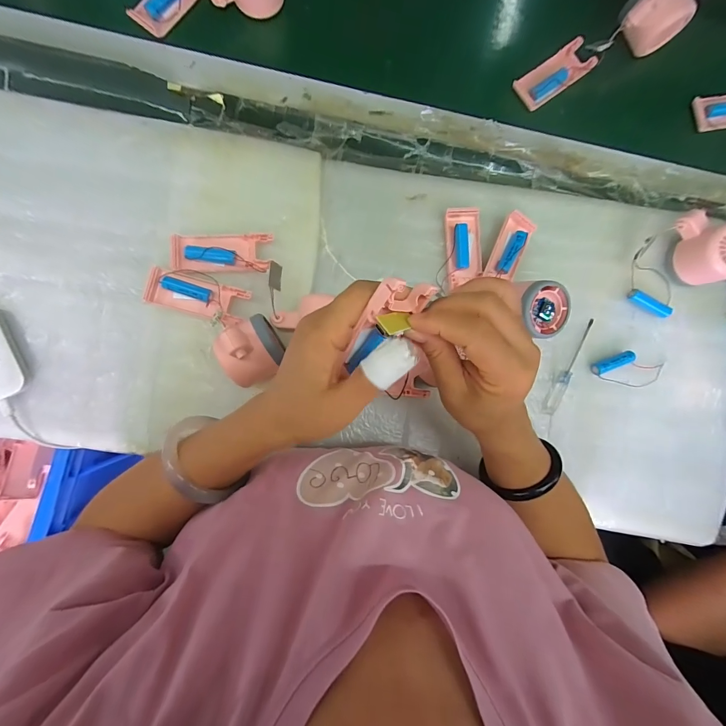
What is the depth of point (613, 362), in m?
0.40
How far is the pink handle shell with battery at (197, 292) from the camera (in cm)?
37.1
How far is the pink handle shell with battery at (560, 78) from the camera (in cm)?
41.8
